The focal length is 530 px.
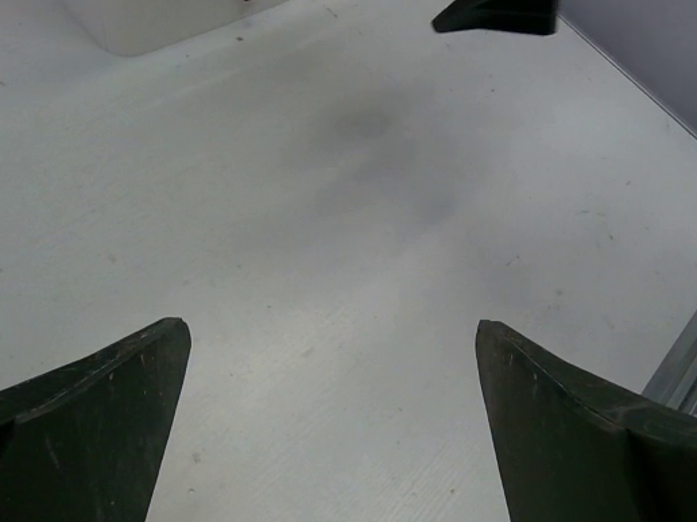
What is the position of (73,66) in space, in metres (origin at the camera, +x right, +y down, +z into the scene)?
(-0.228, -0.161, 0.439)

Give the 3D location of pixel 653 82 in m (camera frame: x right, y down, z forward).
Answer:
(0.395, -0.230, 0.685)

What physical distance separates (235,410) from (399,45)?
1.346 feet

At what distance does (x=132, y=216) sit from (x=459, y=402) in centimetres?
28.1

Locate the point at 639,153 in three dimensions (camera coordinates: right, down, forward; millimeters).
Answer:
(325, -120, 588)

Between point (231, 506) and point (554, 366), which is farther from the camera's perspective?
point (231, 506)

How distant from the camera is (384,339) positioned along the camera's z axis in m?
0.40

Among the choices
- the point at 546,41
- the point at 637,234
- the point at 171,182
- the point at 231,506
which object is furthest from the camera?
the point at 546,41

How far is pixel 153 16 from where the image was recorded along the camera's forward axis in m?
0.44

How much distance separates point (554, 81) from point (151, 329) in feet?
1.95

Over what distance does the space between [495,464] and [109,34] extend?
45.7 centimetres

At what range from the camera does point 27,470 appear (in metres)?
0.08

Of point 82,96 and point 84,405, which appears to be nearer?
point 84,405

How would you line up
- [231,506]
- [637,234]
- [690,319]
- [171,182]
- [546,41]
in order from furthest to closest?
[546,41]
[637,234]
[690,319]
[171,182]
[231,506]

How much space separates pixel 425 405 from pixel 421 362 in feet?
0.11

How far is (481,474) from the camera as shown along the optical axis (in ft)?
1.23

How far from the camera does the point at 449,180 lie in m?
0.49

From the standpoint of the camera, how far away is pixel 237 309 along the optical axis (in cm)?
38.3

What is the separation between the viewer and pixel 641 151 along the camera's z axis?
1.937 feet

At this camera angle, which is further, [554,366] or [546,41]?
[546,41]

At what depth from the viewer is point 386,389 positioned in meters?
0.39

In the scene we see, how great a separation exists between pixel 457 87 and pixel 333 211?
219 mm

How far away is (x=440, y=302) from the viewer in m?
0.43
